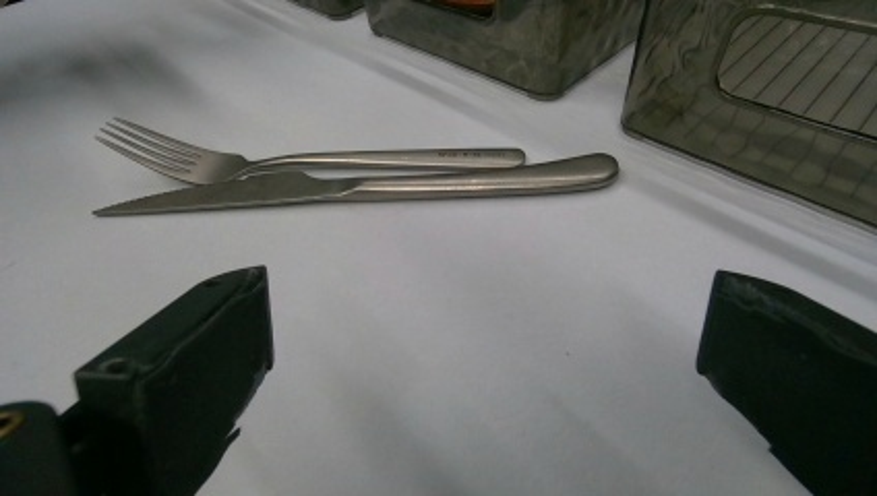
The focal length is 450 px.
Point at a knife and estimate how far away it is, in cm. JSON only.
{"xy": [582, 172], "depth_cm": 18.1}
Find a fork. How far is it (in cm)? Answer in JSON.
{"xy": [193, 164], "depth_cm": 21.8}
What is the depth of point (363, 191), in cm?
18.9
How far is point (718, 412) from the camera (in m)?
0.119
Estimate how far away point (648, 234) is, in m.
0.161
